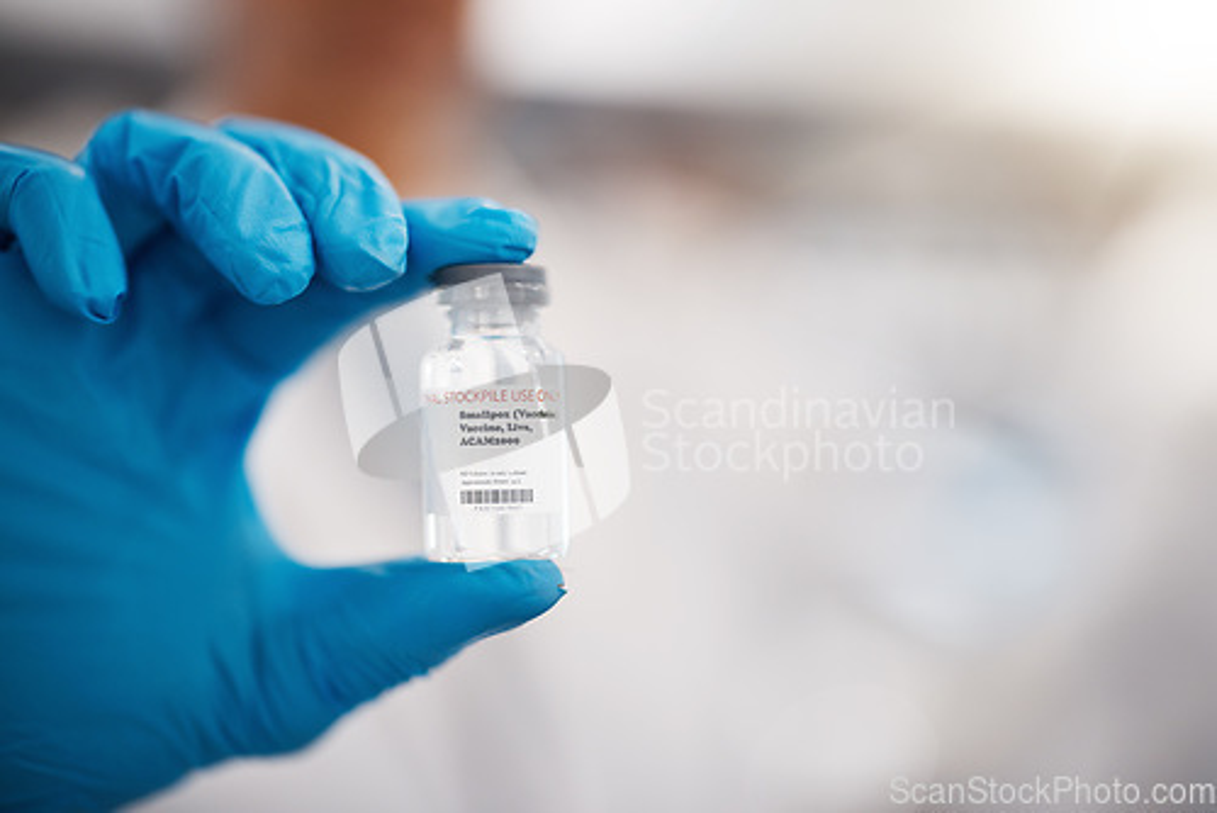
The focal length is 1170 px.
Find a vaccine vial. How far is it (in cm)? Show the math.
Pixel: (492, 422)
Edge pixels: (492, 266), (495, 558)
Size in the image = √((495 − 492)² + (558 − 266)²) = 292 px
Real size ≈ 4.8 cm
Distance from the camera = focal length × real size / size in the image = 1170 × 4.8 / 292 = 19.2 cm
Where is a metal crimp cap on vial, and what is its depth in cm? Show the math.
Pixel: (509, 273)
Edge pixels: (432, 278), (546, 283)
Size in the image = √((546 − 432)² + (283 − 278)²) = 114 px
Real size ≈ 2.0 cm
Distance from the camera = focal length × real size / size in the image = 1170 × 2.0 / 114 = 20.5 cm
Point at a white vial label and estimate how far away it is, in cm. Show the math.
Pixel: (497, 449)
Edge pixels: (424, 412), (563, 483)
Size in the image = √((563 − 424)² + (483 − 412)²) = 156 px
Real size ≈ 2.5 cm
Distance from the camera = focal length × real size / size in the image = 1170 × 2.5 / 156 = 18.8 cm
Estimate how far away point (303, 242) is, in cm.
20.5
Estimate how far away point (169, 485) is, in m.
0.232
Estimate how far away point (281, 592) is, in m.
0.239
